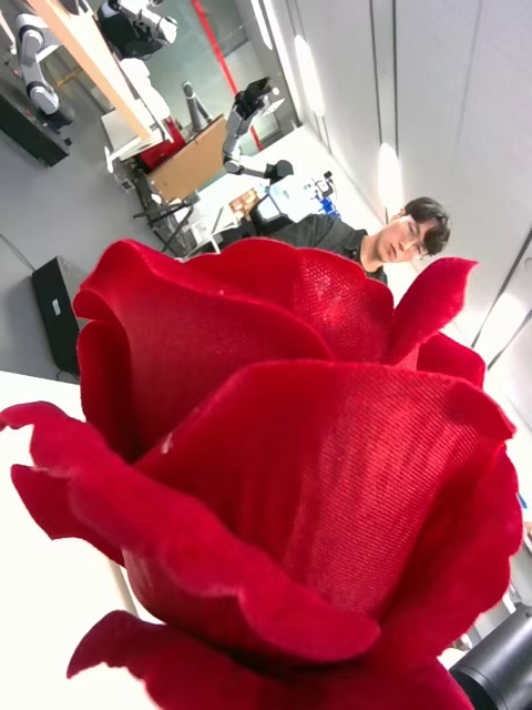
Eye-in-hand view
Can you tell how far point (368, 109) is from the camera? Approximately 4.95 meters
Can you tell how far point (54, 198) is from the camera? Approximately 3.08 meters
Can you tell how far point (241, 79) is from the camera? Approximately 6.12 meters
Can you tell how far point (440, 82) is from the camera? Approximately 3.61 meters
